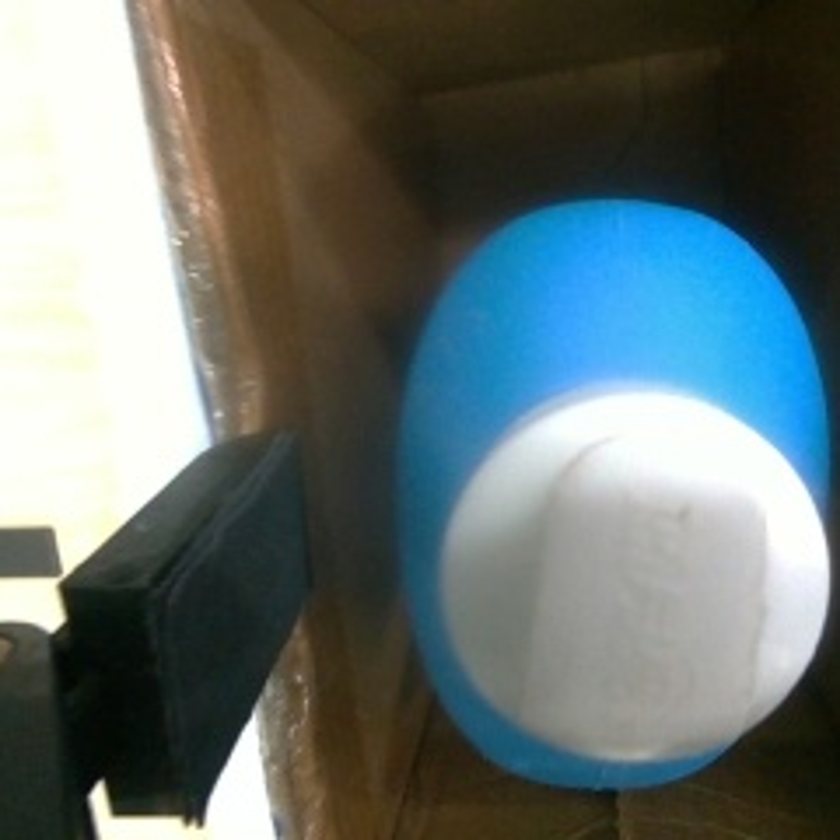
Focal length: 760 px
I'd like to know the width of the white cap near (635, 561).
A. 3 cm
B. 5 cm
-> A
distance from the cardboard divider near (369, 127) to the white cap near (635, 561)?
A. 14 cm
B. 7 cm
C. 26 cm
D. 49 cm
-> A
